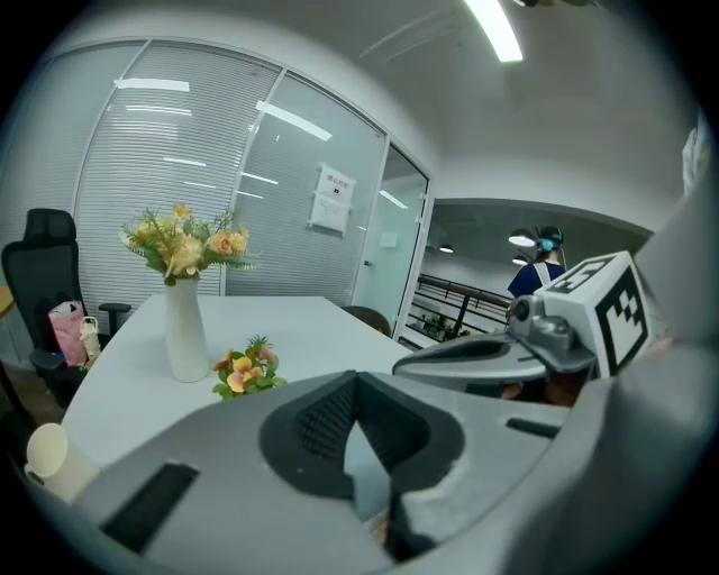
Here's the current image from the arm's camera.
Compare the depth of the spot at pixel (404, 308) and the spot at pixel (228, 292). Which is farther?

The farther one is the spot at pixel (404, 308).

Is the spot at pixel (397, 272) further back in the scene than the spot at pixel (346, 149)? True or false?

true

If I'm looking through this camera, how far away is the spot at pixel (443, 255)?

The depth is 4942 millimetres.

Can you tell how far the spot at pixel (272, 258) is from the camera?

Approximately 1070 millimetres.

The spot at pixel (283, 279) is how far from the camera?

It's about 1164 millimetres away.

